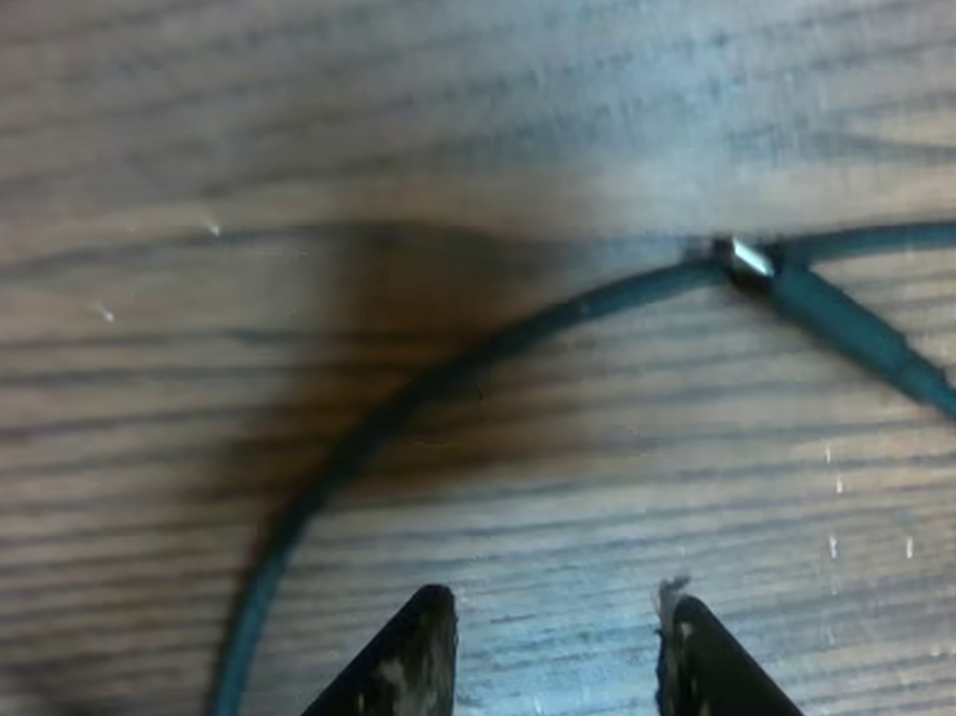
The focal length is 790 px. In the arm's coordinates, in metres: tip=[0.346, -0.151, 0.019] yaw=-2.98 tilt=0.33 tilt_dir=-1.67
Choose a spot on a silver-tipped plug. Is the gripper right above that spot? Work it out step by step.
Silver-tipped plug: pixel (755, 260)
Spot straight below the gripper: (549, 548)
Gap right in the picture ≈ 0.029 m
Gap up in the picture ≈ 0.044 m
Picture right, in the arm's axes = (cos(yaw), sin(yaw)) = (cos(-2.98), sin(-2.98)) = (-0.987, -0.161)
Picture up, in the arm's axes = (-sin(yaw), cos(yaw)) = (0.161, -0.987)
Move = gap right × picture right + gap up × picture up = 0.029 × (-0.987, -0.161) + 0.044 × (0.161, -0.987) = (-0.022, -0.048) m
Target = tip + move = (0.346, -0.151) + (-0.022, -0.048) = (0.324, -0.199) m
Length of the move = √((-0.022)² + (-0.048)²) = 0.053 m
Lined up (within 0.02 m)? 0.053 ≥ 0.02, so no
